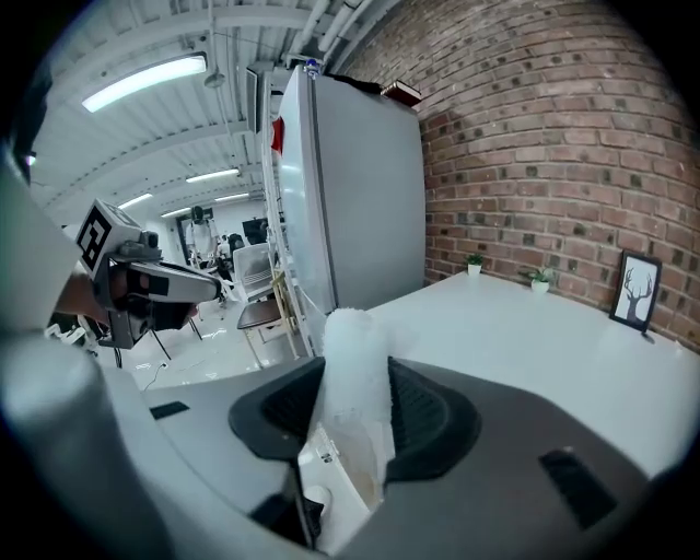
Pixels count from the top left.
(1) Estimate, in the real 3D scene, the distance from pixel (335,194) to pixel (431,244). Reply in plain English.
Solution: Roughly 55.9 cm in a straight line.
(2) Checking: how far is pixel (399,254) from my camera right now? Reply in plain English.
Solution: I'd say 67.0 cm.
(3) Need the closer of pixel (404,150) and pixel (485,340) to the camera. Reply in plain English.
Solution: Going with pixel (485,340).
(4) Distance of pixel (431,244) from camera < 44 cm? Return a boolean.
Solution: false
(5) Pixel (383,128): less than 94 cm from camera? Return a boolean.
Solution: true
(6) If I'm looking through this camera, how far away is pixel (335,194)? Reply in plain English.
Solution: Close to 46.9 cm.
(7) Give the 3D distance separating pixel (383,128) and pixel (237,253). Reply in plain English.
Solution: roughly 143.9 cm
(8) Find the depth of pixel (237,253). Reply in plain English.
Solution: Approximately 129.6 cm.
